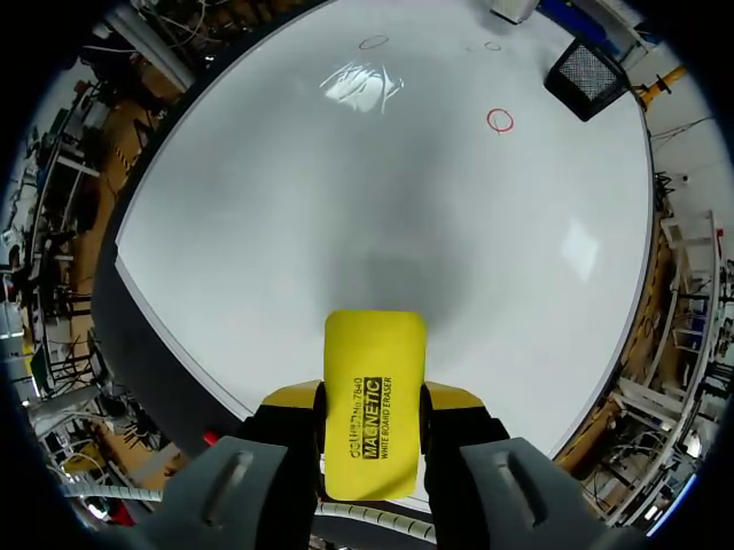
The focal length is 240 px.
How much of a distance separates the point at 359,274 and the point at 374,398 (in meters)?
0.092

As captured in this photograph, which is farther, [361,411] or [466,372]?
[466,372]

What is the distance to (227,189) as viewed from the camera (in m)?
0.171

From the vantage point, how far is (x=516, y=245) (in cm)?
16.4

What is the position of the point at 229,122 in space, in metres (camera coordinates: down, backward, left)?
(-0.158, -0.171, 0.142)

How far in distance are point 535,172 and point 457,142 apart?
7.7cm

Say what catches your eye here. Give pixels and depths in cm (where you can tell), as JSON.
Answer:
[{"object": "mesh holder", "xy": [590, 75]}, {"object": "eraser", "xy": [374, 394], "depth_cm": 9.5}]

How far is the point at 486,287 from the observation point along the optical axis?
16.5 cm

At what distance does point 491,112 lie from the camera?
0.540ft

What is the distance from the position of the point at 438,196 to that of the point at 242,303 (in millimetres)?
170

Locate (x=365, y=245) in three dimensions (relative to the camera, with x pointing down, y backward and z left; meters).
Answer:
(-0.024, -0.167, 0.005)

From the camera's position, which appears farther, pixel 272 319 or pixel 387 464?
pixel 272 319

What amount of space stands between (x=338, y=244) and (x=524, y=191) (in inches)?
6.25

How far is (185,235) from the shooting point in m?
0.172

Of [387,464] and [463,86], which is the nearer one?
[387,464]

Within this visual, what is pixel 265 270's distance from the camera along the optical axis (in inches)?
6.67

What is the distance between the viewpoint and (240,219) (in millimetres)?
170

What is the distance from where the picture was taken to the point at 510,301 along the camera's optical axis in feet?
0.539
